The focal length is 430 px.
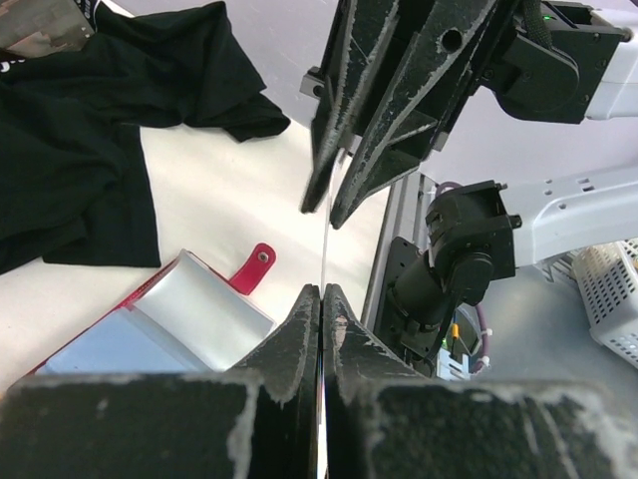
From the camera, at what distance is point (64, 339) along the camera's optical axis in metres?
0.276

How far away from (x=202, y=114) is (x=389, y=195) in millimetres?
274

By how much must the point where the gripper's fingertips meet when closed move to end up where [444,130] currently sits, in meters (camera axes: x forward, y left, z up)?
(0.059, -0.059, 0.072)

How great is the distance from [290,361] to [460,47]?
0.139m

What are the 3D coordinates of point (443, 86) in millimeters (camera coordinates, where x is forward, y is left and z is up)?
(188, -55, 67)

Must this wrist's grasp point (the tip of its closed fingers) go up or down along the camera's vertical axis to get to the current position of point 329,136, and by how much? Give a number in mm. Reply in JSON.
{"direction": "up", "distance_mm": 57}

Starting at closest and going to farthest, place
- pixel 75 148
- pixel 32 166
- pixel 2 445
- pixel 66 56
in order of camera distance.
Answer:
pixel 2 445 < pixel 32 166 < pixel 75 148 < pixel 66 56

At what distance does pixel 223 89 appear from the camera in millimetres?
464

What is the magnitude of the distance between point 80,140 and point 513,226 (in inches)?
13.81

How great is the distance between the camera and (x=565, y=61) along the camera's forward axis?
24.1cm

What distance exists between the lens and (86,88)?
38.7 cm

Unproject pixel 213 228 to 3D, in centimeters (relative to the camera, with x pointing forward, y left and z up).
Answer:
(40.1, 9.7, 1.1)

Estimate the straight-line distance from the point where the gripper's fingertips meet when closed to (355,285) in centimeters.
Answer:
30.3

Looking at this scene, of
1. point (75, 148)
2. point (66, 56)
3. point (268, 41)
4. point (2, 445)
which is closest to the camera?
point (2, 445)

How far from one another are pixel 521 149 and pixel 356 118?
0.563 meters

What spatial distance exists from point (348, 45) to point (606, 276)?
2.101 feet

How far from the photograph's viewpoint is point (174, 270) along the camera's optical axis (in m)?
0.329

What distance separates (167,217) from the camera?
0.382 meters

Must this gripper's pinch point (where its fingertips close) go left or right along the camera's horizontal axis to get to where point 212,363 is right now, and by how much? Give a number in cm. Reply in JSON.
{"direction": "left", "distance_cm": 7.6}

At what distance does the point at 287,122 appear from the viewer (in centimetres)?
54.6

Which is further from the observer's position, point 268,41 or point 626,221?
point 268,41

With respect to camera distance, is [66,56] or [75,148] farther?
[66,56]

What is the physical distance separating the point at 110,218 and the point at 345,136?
248mm

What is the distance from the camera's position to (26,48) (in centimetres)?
36.3

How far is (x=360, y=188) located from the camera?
0.158 meters

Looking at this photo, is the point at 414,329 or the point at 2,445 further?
the point at 414,329

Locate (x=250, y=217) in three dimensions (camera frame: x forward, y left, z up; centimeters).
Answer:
(43.5, 6.8, 2.2)
